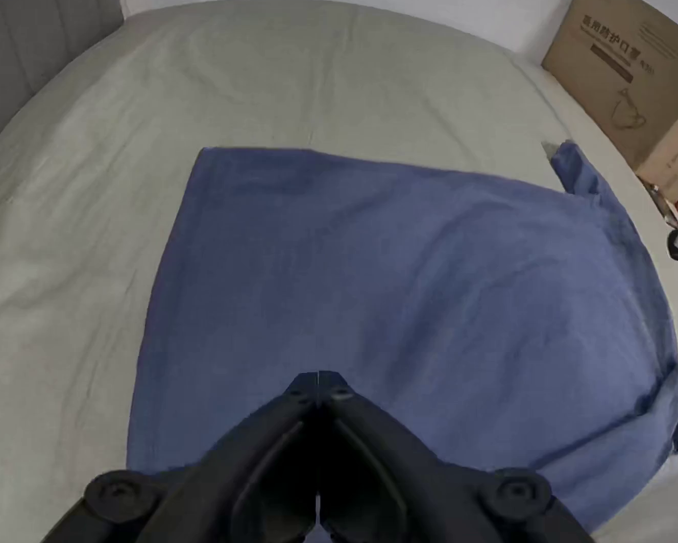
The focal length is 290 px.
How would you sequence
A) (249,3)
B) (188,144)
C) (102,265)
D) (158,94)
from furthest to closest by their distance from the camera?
(249,3), (158,94), (188,144), (102,265)

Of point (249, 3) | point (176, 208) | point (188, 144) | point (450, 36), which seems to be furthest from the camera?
point (450, 36)

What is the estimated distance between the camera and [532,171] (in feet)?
1.048

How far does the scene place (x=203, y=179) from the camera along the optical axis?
22.1cm

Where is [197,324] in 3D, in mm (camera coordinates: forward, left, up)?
(170, 90, -35)

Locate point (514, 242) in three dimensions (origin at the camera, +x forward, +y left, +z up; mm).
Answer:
(251, -171, 26)

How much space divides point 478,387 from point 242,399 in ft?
0.522

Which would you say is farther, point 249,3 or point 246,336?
point 249,3

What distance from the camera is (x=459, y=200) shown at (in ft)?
0.857

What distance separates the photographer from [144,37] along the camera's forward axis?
1.241 ft

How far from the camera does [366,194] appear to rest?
0.242 meters

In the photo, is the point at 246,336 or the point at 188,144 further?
the point at 188,144

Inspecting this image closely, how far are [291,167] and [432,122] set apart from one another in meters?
0.202

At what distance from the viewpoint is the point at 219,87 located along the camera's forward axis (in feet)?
0.957

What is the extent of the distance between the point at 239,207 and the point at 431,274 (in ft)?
0.517

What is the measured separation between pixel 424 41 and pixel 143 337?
0.743 meters

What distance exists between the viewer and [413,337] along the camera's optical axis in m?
0.192

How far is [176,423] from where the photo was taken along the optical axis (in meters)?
0.140

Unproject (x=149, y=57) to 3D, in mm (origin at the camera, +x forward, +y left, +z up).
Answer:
(327, 313, 360)

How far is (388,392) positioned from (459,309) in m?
0.084

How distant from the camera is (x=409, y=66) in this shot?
40.2 centimetres

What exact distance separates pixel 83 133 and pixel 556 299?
54.9 cm
